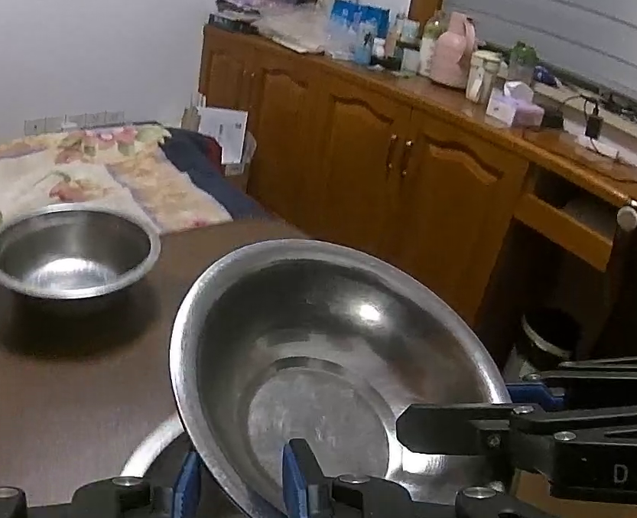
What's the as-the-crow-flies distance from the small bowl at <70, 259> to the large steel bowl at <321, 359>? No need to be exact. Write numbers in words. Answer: two hundred eighty-three millimetres
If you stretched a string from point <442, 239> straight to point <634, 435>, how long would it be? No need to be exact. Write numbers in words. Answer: one thousand four hundred twelve millimetres
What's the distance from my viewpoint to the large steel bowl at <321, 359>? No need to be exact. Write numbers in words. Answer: two hundred thirteen millimetres
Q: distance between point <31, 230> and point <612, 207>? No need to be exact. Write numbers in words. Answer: one thousand three hundred forty-three millimetres
